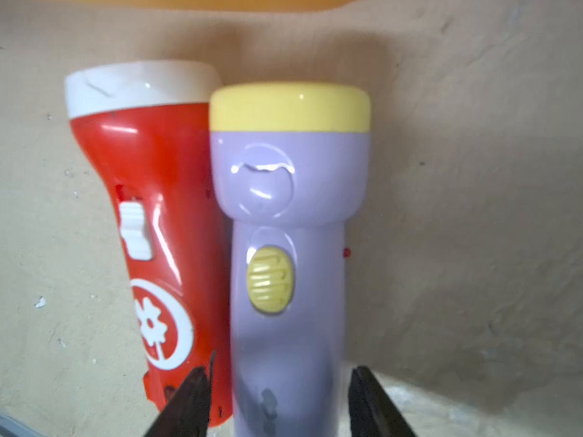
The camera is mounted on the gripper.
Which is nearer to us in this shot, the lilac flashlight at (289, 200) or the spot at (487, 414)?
The lilac flashlight at (289, 200) is in front.
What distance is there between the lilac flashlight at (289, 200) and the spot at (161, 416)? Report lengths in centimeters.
Best guess: 5.6 cm.
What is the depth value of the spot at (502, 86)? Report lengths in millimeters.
Estimated at 99 mm.
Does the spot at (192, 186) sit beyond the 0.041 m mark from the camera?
Yes
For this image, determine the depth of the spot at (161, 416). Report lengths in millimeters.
Estimated at 75 mm.
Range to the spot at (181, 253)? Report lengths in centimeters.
It's about 10.2 cm away.
